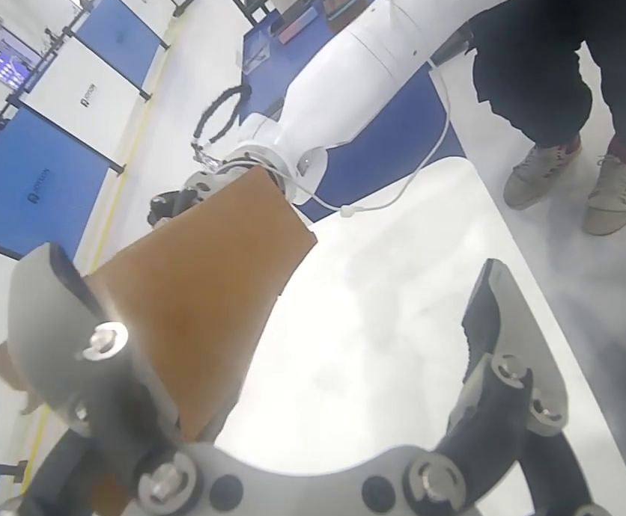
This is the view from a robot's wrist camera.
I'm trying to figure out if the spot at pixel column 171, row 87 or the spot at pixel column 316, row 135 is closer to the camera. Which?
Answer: The spot at pixel column 316, row 135
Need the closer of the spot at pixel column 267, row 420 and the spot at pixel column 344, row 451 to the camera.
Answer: The spot at pixel column 344, row 451
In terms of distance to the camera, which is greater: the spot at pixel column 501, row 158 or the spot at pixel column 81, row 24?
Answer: The spot at pixel column 81, row 24
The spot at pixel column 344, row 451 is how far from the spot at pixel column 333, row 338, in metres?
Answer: ~0.168 meters
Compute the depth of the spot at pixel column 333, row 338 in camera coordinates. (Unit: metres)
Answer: ~0.601 meters
